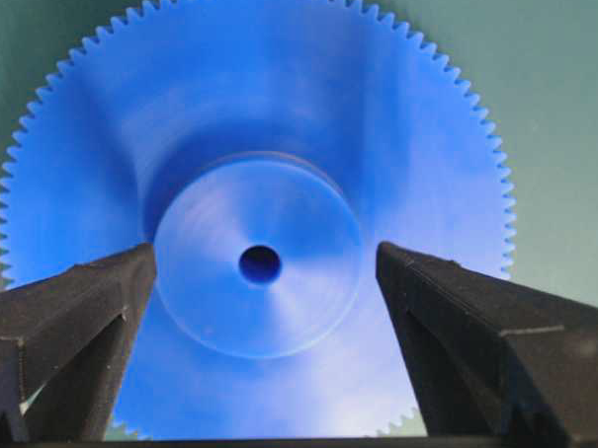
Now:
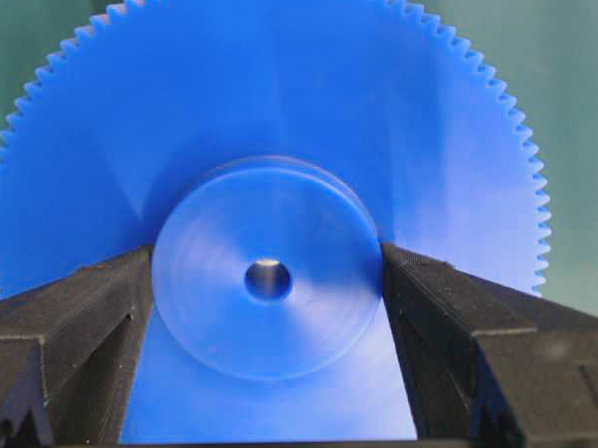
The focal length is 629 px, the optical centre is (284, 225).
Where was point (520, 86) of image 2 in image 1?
out of view
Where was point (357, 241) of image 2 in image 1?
moved
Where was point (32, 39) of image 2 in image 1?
out of view
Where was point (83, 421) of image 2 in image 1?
on the gripper
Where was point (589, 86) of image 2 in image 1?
out of view
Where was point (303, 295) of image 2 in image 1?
moved
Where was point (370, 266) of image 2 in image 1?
moved
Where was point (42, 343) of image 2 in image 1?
on the gripper
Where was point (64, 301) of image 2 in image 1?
on the gripper
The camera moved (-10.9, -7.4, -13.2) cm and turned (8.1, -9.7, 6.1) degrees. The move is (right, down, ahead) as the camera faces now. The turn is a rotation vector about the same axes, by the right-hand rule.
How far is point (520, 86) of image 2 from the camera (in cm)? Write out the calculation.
Same point in image 1: out of view, so can't triangulate
Estimated depth ≈ 30.2 cm
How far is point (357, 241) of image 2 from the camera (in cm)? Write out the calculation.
Same point in image 1: it moved, so can't triangulate
Estimated depth ≈ 16.1 cm
